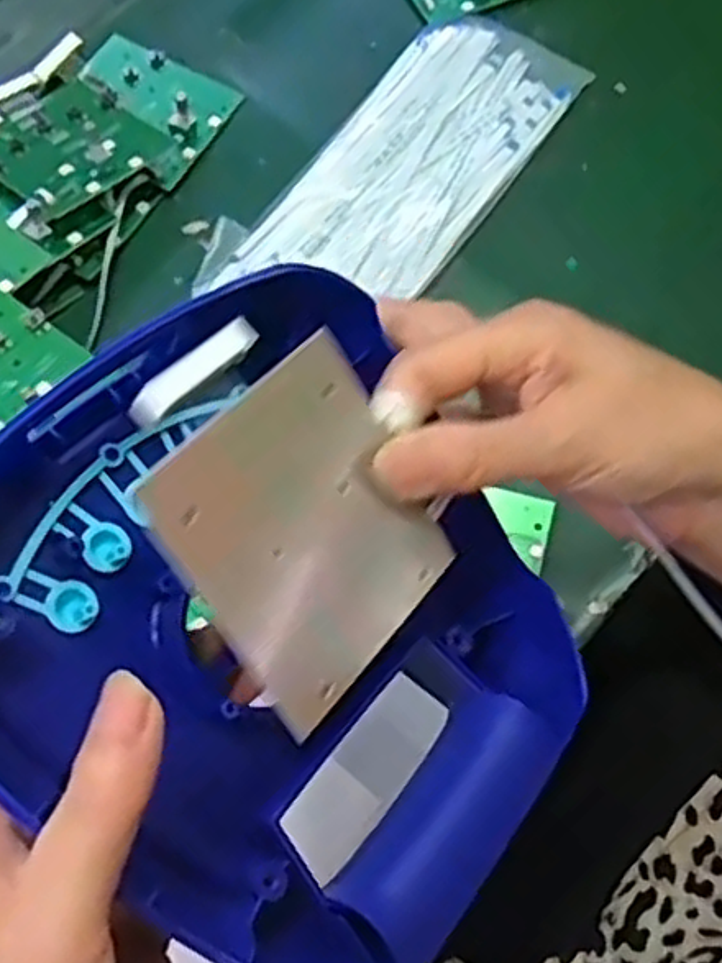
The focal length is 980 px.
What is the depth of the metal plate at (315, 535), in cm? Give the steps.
Endpoints: (221, 412), (380, 654)
Actual span: about 7.7 cm
Span in the image = sqrt((380 - 221)^2 + (654 - 412)^2) = 290 px
Distance = focal length * actual span / span in the image = 980 * 7.7 / 290 = 26.0 cm
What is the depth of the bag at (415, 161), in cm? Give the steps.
Endpoints: (196, 290), (589, 75)
Actual span: about 22.8 cm
Span in the image = sqrt((589 - 196)^2 + (290 - 75)^2) = 448 px
Distance = focal length * actual span / span in the image = 980 * 22.8 / 448 = 49.9 cm
